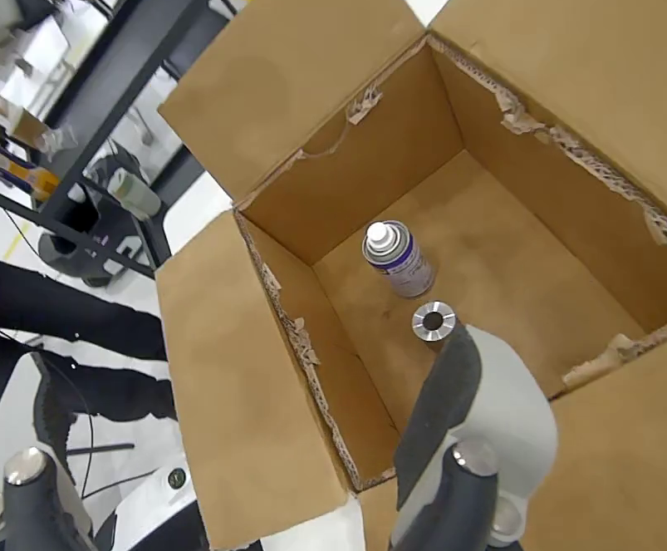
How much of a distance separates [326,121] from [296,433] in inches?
11.30

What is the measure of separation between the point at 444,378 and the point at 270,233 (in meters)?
0.392

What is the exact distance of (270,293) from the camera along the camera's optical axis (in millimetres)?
357

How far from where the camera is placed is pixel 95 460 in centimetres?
153.2

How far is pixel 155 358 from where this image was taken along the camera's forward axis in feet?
3.781

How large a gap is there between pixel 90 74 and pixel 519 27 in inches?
34.99

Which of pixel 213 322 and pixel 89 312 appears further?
pixel 89 312

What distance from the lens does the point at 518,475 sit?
8.1 centimetres

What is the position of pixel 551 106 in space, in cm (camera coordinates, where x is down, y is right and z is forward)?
(-10.7, 13.8, 28.5)

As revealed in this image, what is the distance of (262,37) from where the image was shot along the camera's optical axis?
1.219 feet

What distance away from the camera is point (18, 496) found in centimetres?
6.1

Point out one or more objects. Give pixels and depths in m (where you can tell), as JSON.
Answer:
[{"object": "small silver ring", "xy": [434, 321]}, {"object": "spray can", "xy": [394, 261], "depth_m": 0.381}]

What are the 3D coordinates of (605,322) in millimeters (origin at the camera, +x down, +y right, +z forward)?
(41, 225, 365)

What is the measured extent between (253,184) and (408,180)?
18.7 cm

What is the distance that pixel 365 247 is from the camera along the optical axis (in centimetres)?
39.1

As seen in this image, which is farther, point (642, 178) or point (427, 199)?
point (427, 199)

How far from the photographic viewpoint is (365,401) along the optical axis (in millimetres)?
375
